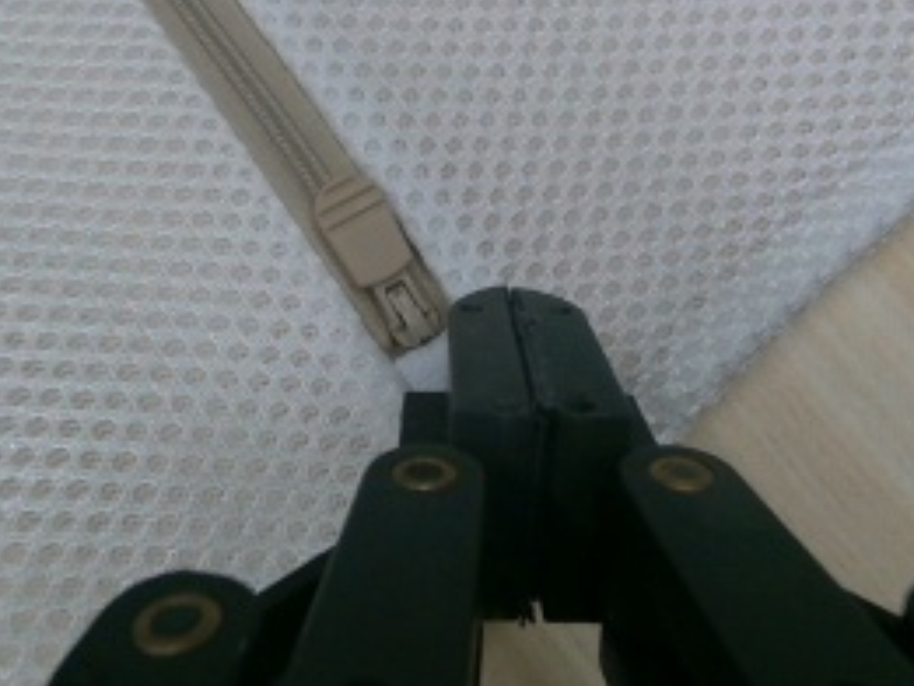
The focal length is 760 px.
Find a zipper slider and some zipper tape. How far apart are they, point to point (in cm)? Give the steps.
Zipper slider: at (376, 253), depth ≈ 11.9 cm
Zipper tape: at (337, 208), depth ≈ 12.1 cm
Gap in the image plane ≈ 1.0 cm
Depth gap = 12.1 − 11.9 = 0.2 cm
Total distance = √(gap in the image plane² + depth gap²) = √(1.0² + 0.2²) = 1.0 cm
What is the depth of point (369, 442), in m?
0.097
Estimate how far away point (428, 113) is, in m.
0.124
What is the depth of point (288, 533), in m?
0.094
